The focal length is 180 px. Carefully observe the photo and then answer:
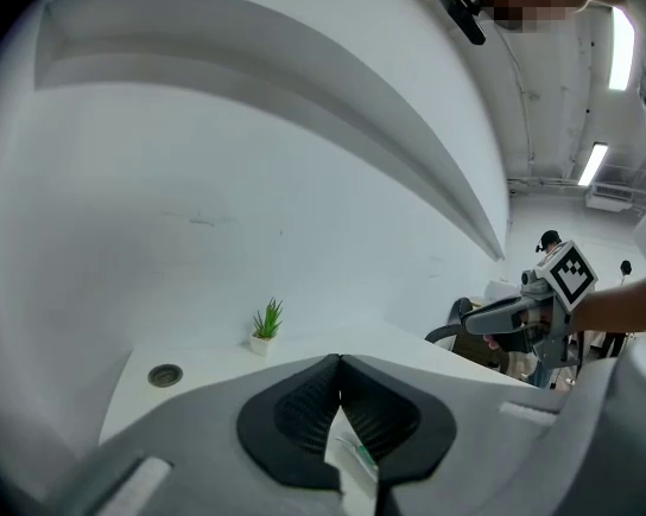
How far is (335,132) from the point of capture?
47.2cm

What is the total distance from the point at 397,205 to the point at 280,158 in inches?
18.47

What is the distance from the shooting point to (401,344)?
504mm

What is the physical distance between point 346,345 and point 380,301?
0.897ft

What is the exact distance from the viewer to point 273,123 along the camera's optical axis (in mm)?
381

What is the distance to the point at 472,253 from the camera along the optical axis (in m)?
1.390

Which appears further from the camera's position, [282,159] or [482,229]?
[482,229]

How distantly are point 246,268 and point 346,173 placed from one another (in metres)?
0.386

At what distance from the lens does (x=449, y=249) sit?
1018mm

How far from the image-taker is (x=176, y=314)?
32.4cm

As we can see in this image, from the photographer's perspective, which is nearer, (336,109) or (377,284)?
(336,109)

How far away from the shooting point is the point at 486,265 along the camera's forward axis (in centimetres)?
197.2

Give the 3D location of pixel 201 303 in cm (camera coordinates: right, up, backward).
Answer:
(-26.9, -9.5, -35.2)

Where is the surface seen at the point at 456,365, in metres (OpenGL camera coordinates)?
(0.379, -0.309, -0.380)

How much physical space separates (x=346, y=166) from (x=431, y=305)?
95.6 cm

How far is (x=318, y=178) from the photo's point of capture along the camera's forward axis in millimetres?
468

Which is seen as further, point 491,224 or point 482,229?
point 482,229

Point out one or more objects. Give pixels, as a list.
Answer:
- pack (358, 450)
